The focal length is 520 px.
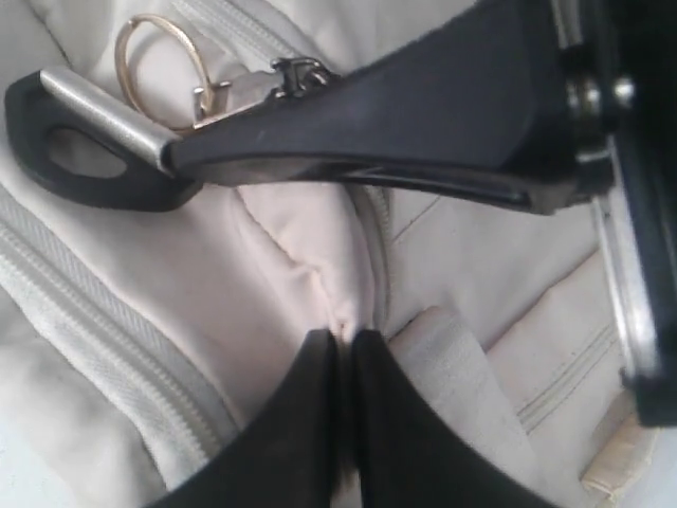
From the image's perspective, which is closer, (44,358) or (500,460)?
(44,358)

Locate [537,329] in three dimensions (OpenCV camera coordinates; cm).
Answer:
(7.9, 3.9, 20.7)

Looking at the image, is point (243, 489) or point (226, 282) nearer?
point (243, 489)

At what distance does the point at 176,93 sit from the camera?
0.14 m

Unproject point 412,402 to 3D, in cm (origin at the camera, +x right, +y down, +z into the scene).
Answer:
(1.2, 2.8, 8.5)

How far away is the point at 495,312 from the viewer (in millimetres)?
201

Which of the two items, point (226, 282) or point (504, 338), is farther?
point (504, 338)

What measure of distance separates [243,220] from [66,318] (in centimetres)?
4.6

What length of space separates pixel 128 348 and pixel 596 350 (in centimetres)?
18.6

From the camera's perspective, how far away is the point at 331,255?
4.83 inches

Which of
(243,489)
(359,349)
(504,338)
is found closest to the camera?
(243,489)

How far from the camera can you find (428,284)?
0.18m

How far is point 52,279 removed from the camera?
113 millimetres

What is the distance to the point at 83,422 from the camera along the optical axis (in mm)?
111

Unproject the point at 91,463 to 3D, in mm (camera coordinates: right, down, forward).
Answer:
(-51, 48, 109)

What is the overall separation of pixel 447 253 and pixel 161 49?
0.12 m

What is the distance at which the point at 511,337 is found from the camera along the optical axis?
7.95 inches

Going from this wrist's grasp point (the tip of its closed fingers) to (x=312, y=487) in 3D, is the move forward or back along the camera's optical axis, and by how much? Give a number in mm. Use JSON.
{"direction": "back", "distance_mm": 57}

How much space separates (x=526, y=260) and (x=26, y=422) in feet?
0.58

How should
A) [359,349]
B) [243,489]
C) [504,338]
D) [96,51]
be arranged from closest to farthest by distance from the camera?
[243,489] < [359,349] < [96,51] < [504,338]

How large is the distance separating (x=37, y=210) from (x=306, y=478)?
0.297 ft

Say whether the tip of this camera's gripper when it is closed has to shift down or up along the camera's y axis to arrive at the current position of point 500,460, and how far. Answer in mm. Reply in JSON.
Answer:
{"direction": "down", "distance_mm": 46}

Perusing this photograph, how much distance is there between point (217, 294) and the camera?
0.13 metres

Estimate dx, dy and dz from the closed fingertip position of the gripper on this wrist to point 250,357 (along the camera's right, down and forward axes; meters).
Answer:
(-0.022, -0.002, 0.005)

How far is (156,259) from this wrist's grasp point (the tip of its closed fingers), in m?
0.05

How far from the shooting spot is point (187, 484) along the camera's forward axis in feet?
0.21

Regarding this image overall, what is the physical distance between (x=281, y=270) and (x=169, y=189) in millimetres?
33
